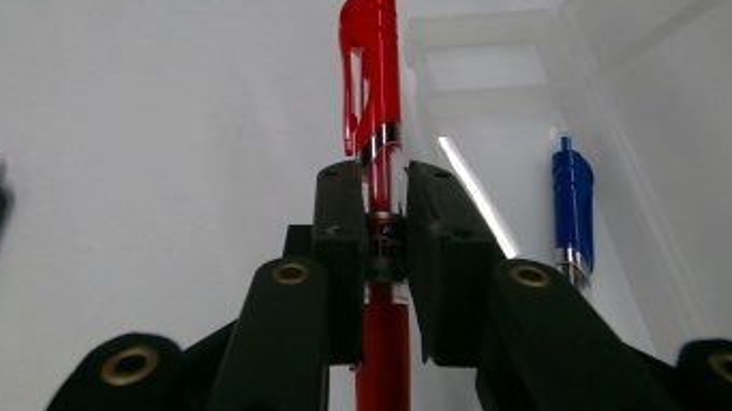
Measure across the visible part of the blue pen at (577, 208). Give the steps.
Real span: about 1.4 cm
Edges: (555, 210), (592, 208)
Span in the image = sqrt((592 - 555)^2 + (210 - 208)^2) = 37 px
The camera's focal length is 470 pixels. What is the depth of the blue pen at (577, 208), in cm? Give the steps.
Depth = focal length * real span / span in the image = 470 * 1.4 / 37 = 17.8 cm
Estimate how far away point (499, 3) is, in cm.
24.6
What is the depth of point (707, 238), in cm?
16.0
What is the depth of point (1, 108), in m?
0.209
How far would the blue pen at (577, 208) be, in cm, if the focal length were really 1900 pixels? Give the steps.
Depth = focal length * real span / span in the image = 1900 * 1.4 / 37 = 71.9 cm
